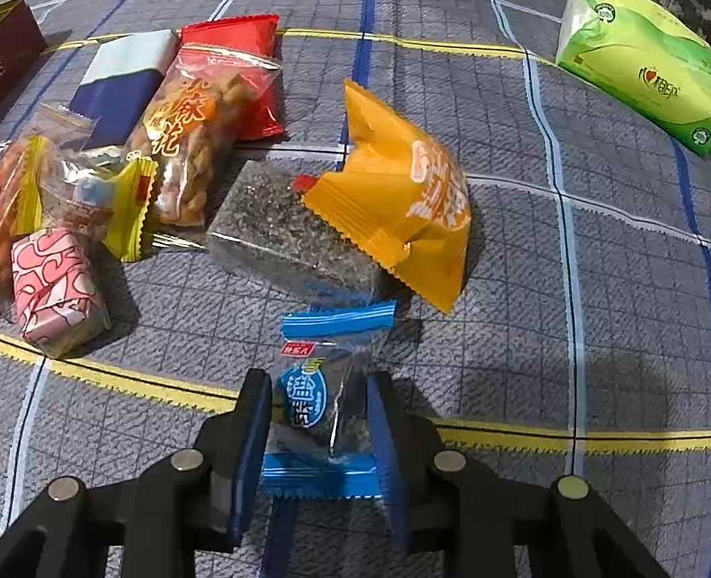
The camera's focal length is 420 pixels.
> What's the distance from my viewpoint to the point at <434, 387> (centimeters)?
Looks like 13.7 centimeters.
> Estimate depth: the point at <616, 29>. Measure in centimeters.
Around 18.5 centimeters.
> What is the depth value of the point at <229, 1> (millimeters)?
Roughly 239 millimeters from the viewpoint.
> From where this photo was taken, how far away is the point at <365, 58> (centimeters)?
Looks like 21.0 centimeters.
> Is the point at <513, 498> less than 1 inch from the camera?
No.
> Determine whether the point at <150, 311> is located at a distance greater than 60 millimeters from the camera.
Yes.
